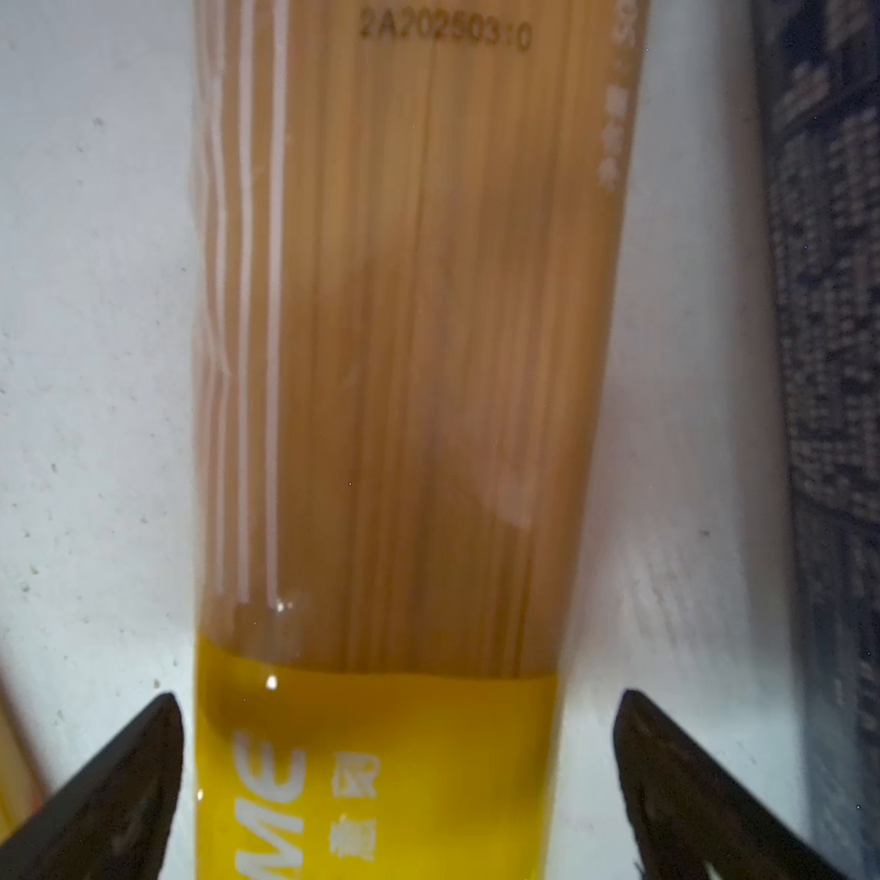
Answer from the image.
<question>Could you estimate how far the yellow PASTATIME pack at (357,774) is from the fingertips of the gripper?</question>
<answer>0.5 inches</answer>
